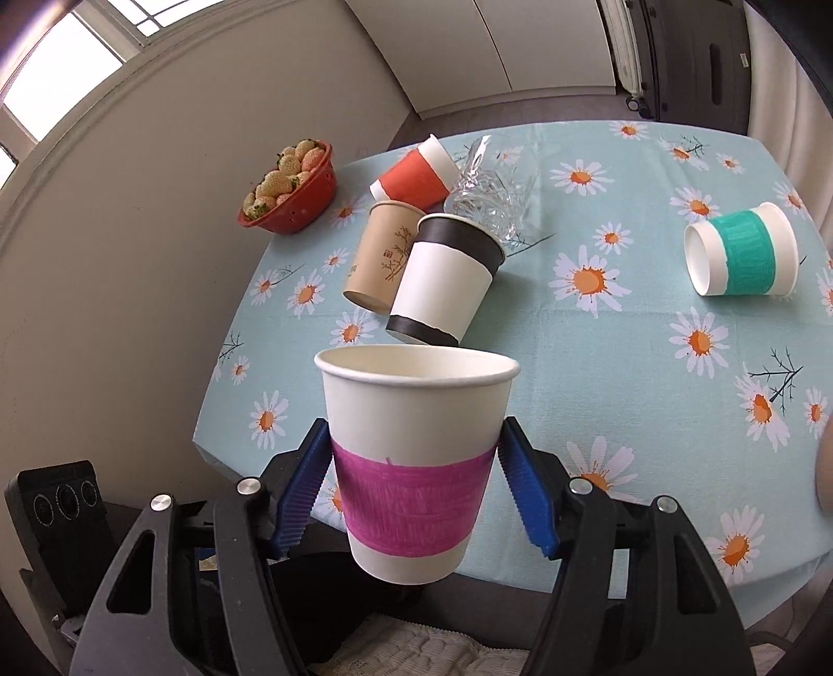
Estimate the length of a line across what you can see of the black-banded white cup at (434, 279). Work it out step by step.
Actual span ≈ 6.1 cm
Edges: (404, 270), (484, 295)
Apparent span = √((484 - 404)² + (295 - 270)²) = 84 px
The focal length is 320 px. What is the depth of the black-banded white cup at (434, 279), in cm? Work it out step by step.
Distance = focal length × actual span / apparent span = 320 × 6.1 / 84 = 23.2 cm
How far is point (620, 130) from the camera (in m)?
0.269
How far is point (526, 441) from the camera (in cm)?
9.8
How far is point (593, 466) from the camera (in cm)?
17.0
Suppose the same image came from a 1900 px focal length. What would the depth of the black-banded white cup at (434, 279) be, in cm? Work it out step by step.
Distance = focal length × actual span / apparent span = 1900 × 6.1 / 84 = 138.0 cm
